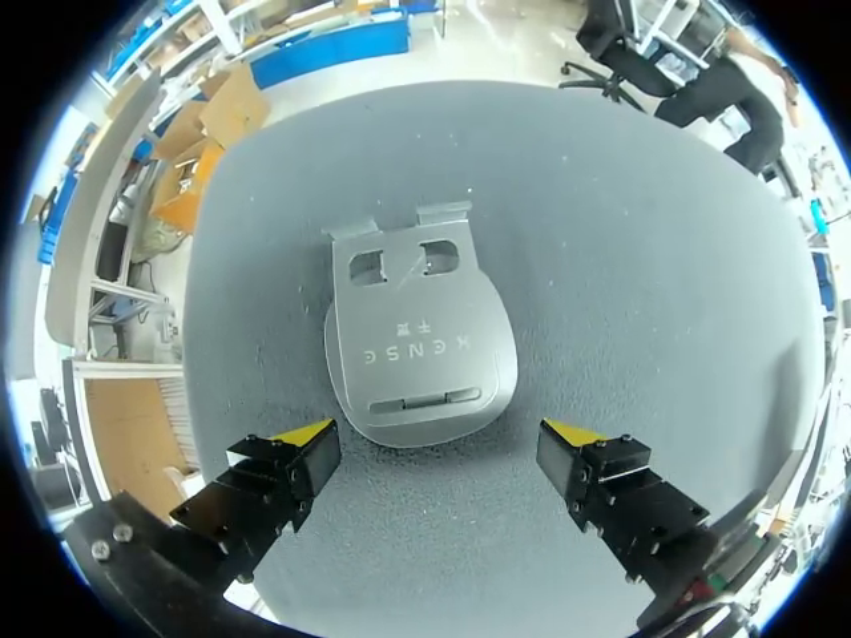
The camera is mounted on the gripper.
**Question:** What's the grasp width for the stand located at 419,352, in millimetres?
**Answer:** 88 mm

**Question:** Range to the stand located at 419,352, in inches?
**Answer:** 4.1 in

